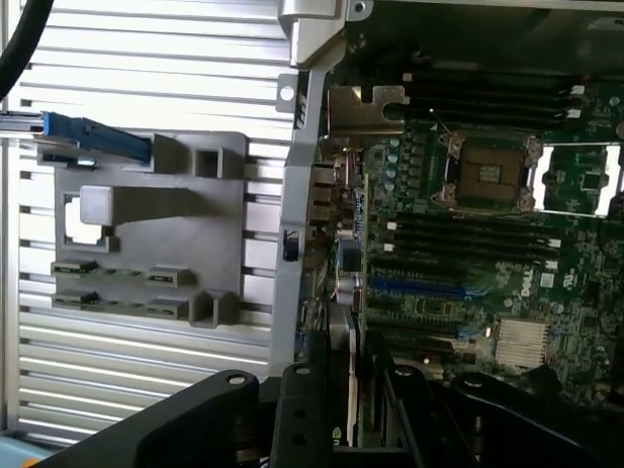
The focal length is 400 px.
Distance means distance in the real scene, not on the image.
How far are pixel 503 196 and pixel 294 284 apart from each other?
0.233 meters

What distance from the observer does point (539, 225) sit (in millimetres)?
368

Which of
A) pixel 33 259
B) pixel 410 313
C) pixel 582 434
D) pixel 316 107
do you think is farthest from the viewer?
pixel 33 259

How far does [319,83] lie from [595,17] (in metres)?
0.173

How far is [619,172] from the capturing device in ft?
1.010

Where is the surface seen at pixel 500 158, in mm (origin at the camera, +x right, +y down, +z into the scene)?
(174, -70, 367)

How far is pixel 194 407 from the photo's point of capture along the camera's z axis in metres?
0.090

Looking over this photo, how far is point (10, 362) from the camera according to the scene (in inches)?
19.01

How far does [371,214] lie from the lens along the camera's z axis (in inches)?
15.32

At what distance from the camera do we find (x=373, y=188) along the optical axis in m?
0.387

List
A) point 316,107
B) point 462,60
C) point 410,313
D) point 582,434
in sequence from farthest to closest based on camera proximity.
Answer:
1. point 410,313
2. point 462,60
3. point 316,107
4. point 582,434

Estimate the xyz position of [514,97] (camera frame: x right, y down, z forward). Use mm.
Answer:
(185, -125, 362)

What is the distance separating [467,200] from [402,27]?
16.9cm

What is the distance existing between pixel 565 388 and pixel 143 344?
0.448 m

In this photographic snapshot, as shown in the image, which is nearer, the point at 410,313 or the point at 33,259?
the point at 410,313

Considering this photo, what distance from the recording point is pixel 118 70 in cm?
43.3

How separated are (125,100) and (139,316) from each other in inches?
9.40

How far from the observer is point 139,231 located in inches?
17.21

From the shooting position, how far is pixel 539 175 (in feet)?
1.166

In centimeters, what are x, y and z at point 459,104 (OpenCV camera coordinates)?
(13.7, -12.0, 36.8)

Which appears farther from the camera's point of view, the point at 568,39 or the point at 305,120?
the point at 568,39

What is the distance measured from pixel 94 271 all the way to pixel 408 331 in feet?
1.115

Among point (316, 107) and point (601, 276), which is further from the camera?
point (601, 276)
